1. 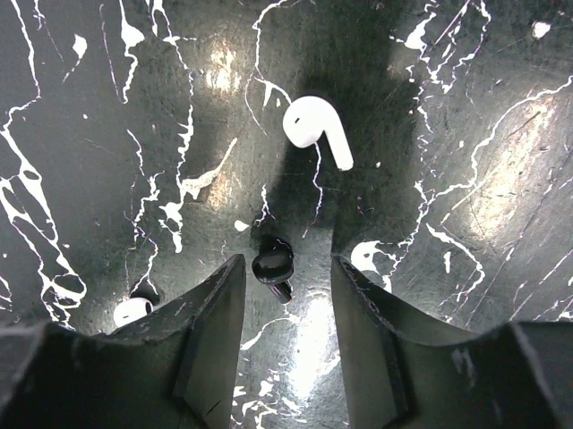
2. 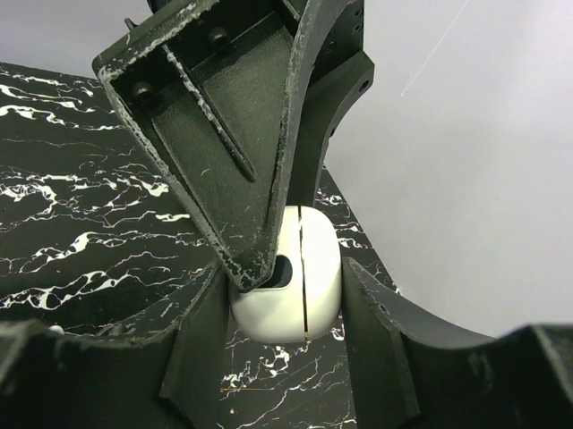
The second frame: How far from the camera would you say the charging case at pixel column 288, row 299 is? Somewhere near 128 mm.
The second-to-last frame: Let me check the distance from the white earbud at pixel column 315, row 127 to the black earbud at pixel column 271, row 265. Close to 62 mm.
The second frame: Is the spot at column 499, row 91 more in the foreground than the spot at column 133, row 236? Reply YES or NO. NO
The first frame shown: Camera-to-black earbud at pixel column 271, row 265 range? About 150 mm from the camera.
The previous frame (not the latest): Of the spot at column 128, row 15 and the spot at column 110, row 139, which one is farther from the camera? The farther one is the spot at column 110, row 139.
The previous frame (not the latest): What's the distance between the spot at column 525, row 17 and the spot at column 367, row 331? Straight line: 106 mm.
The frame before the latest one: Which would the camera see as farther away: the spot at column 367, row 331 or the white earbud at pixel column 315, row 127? The white earbud at pixel column 315, row 127 sits farther back.
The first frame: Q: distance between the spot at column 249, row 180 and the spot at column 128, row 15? Roughly 71 mm in a straight line.
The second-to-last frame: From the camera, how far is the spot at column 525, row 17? Approximately 106 mm.
